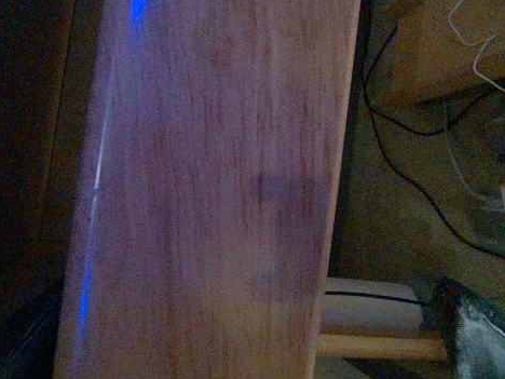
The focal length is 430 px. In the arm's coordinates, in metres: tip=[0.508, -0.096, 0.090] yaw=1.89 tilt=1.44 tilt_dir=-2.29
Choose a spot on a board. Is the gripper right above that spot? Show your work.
Board: pixel (213, 204)
Going straight down, the gripper lands: right of the picture
Offset right in the picture ≈ 0.028 m (measured in the arm's xy plane; from this camera angle, the point appears left of the landing spot)
Offset up in the picture ≈ 0.005 m
Picture right, in the arm's axes = (cos(yaw), sin(yaw)) = (cos(1.89), sin(1.89)) = (-0.314, 0.949)
Picture up, in the arm's axes = (-sin(yaw), cos(yaw)) = (-0.949, -0.314)
Move = offset right × picture right + offset up × picture up = 0.028 × (-0.314, 0.949) + 0.005 × (-0.949, -0.314) = (-0.014, 0.025) m
Target = tip + move = (0.508, -0.096) + (-0.014, 0.025) = (0.494, -0.071) m
Length of the move = √((-0.014)² + 0.025²) = 0.029 m
Lined up (within 0.02 m)? 0.029 ≥ 0.02, so no
